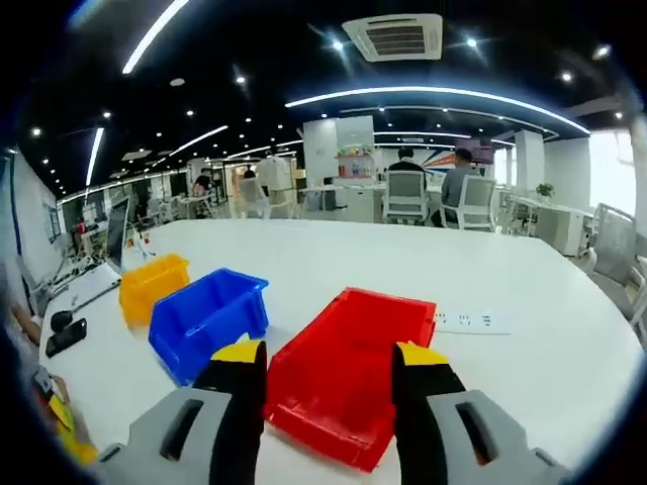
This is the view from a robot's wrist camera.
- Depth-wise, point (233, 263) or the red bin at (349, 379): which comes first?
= red bin at (349, 379)
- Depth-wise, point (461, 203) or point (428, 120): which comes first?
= point (461, 203)
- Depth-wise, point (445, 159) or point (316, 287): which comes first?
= point (316, 287)
